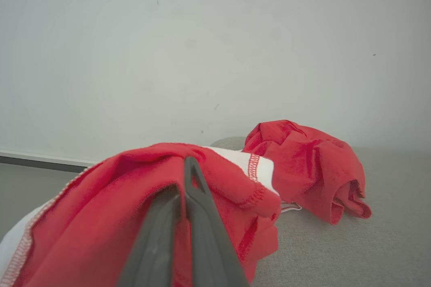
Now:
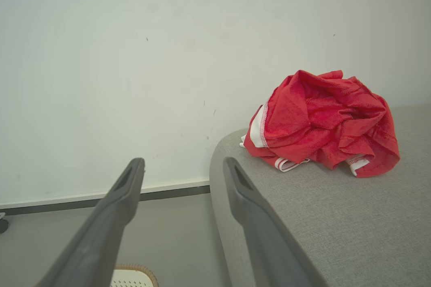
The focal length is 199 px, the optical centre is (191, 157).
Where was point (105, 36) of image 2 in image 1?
out of view
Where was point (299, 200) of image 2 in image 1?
[273, 256]
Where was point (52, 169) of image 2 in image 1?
[28, 124]
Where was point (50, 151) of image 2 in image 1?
[28, 105]
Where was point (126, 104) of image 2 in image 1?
[119, 73]
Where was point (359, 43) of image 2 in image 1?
[397, 71]
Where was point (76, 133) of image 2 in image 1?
[58, 92]
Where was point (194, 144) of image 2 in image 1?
[186, 134]
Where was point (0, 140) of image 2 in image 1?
out of view
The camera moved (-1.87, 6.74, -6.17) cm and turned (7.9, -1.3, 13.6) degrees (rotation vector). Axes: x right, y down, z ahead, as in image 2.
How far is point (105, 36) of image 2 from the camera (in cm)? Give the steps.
In image 1: out of view, so can't triangulate
Depth by eye ≈ 55.7 cm
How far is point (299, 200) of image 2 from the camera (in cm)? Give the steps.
In image 1: (273, 256)
Lens distortion: small
Corrected for the turn = (273, 256) rotated by (-7.9, 1.3, -13.6) degrees = (311, 269)
Disparity in y = 269 − 200 = 69 px
Pixels from centre = 269 − 157 = 112 px
Depth = (focal length × move down − pixels from centre × move ahead) / disparity = (199 × 6.74 − 112 × (-6.17)) / 69 = (1341.26 − (-691.04)) / 69 = 2032.3 / 69 = 29.5 cm
